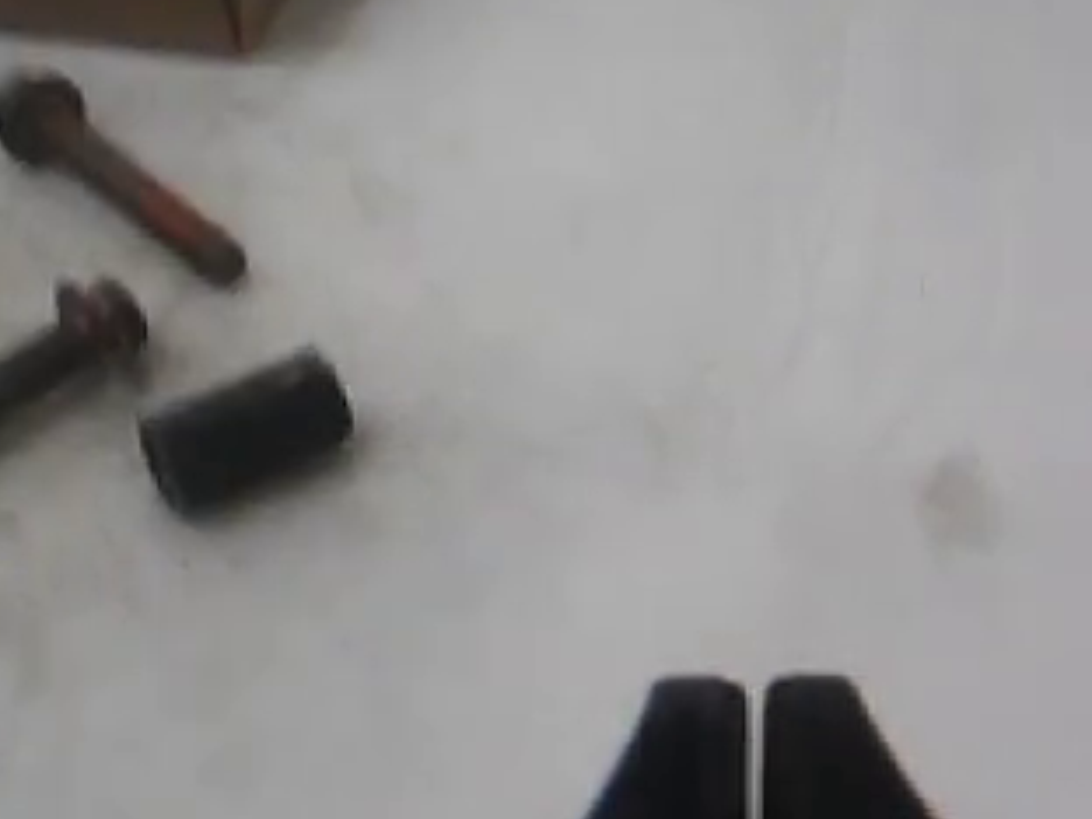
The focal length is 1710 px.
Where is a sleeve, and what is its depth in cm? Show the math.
Position in the image: (250, 432)
Endpoints: (150, 475), (348, 396)
Span in the image = √((348 - 150)² + (475 - 396)²) = 213 px
Actual span ≈ 3.9 cm
Depth = focal length · actual span / span in the image = 1710 · 3.9 / 213 = 31.3 cm
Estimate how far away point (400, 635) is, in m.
0.303
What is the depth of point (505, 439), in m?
0.341
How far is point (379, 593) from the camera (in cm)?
31.1
